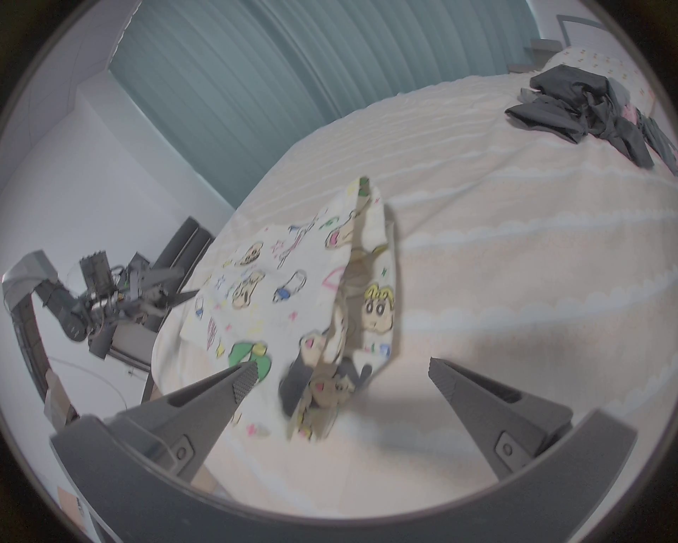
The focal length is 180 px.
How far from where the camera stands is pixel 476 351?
9.3cm

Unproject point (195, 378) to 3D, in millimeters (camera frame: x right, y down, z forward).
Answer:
(-217, 161, 208)

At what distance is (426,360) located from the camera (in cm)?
10.7

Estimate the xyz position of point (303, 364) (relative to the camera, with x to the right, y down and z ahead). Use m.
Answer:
(-0.021, 0.057, 0.104)

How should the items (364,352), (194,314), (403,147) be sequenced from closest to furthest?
(364,352) → (194,314) → (403,147)

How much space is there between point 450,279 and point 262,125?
1.831 m

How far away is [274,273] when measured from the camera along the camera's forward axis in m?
0.177

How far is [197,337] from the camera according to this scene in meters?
0.205

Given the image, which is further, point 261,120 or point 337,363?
point 261,120

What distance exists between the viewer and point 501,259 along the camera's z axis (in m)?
0.113

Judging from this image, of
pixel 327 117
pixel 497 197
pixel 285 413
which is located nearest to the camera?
pixel 285 413

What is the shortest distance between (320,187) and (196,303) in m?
0.312

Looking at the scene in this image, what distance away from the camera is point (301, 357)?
0.108 meters

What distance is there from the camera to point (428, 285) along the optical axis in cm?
13.6

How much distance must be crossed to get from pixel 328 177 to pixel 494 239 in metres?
0.342

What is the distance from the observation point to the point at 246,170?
1.632 meters

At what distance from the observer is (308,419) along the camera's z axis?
10.2cm

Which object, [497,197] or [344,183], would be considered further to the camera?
[344,183]

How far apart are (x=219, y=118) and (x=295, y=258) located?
1975 mm

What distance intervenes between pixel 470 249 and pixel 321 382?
15.6cm

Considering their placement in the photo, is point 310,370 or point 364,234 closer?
point 310,370

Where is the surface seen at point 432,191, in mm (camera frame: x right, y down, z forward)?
(112, -95, 193)
